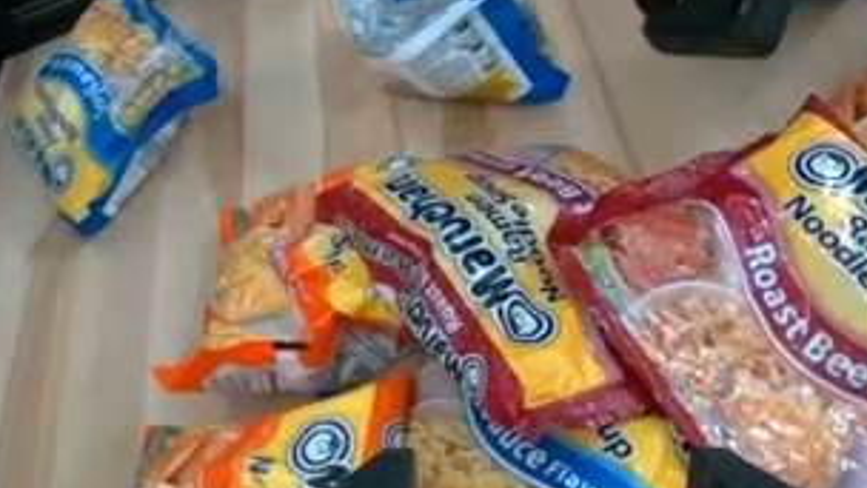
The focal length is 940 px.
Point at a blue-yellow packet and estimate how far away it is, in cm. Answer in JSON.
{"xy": [126, 75], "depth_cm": 48.7}
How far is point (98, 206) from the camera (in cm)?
47.6
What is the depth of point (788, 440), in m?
0.273
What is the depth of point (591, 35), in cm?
45.0
